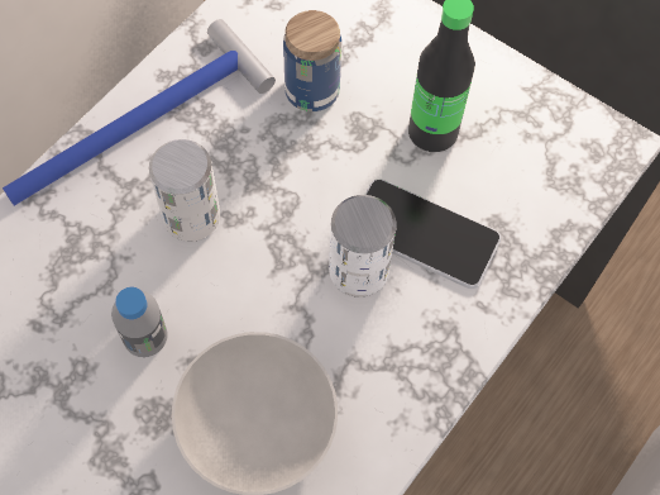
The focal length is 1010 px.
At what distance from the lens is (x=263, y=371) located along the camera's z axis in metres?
1.06

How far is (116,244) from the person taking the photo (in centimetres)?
113.6

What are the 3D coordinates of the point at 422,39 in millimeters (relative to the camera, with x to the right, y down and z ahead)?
(117, -260, 1264)

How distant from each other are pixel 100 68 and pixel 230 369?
2.356 ft

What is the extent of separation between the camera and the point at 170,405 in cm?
105.8

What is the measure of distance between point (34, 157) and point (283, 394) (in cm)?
73.0

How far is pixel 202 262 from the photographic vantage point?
1.13 meters

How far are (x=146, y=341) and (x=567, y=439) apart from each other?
40.58 inches

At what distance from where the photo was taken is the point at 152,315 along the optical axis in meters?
1.02

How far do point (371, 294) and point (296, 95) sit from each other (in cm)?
25.8

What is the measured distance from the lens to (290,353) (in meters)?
1.04

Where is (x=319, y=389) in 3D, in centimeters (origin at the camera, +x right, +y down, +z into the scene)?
(-1.1, 14.4, 103.6)

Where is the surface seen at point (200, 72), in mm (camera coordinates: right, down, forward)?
(-157, -211, 1207)

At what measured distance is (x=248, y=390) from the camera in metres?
1.06

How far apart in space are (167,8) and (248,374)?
804 millimetres

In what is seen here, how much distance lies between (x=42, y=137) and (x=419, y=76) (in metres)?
0.72

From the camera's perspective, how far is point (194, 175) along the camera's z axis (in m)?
1.04

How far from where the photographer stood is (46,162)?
1153mm
